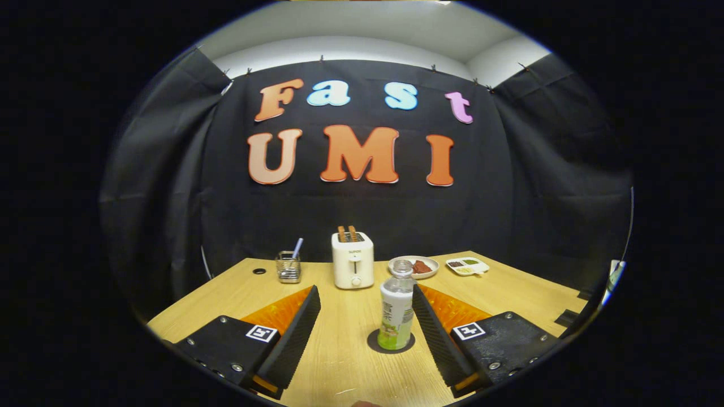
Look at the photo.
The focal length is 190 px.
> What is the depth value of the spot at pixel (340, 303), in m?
0.421 m
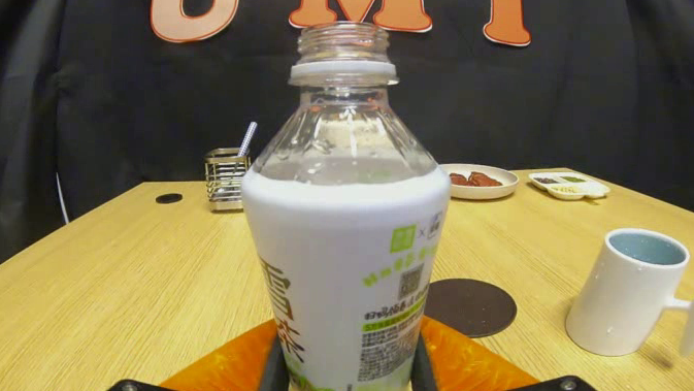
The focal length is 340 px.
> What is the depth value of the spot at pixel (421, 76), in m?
0.762 m
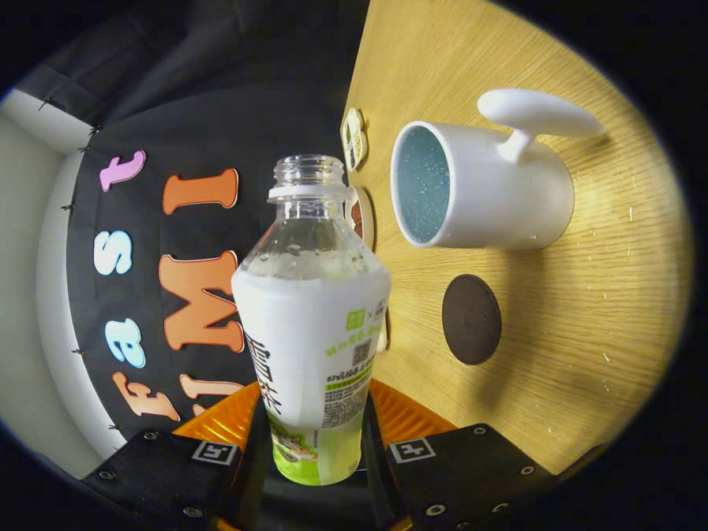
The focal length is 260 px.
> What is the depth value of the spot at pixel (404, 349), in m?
0.406 m
